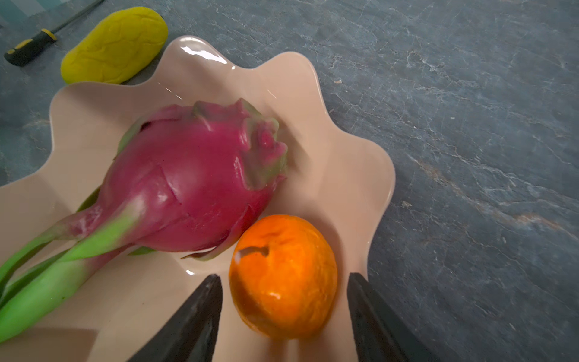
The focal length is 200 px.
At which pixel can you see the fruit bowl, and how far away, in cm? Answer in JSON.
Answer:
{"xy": [375, 175], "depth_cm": 11.9}

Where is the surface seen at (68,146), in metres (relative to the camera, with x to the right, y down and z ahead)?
(-0.166, -0.019, 0.155)

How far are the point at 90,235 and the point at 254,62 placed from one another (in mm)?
225

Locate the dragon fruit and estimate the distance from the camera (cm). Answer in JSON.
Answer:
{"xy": [188, 188], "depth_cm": 9.8}

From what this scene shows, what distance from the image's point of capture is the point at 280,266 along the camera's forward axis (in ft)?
0.326

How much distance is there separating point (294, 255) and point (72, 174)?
0.587ft

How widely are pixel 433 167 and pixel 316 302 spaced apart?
0.533ft

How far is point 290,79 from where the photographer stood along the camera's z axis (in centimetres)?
15.6

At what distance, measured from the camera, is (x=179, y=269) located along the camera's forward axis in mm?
155

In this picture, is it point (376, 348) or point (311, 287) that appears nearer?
point (376, 348)

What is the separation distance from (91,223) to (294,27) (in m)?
0.288

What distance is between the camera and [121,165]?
104 millimetres

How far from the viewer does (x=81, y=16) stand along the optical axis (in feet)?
1.012

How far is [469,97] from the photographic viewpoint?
213 mm

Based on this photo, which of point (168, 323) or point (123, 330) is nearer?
point (168, 323)

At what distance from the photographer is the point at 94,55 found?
212 millimetres

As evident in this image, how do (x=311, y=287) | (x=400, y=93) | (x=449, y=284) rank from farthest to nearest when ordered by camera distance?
(x=400, y=93) > (x=449, y=284) > (x=311, y=287)

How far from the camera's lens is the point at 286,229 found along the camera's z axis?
0.111m

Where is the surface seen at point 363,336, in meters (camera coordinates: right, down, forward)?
(0.032, 0.062, 0.081)
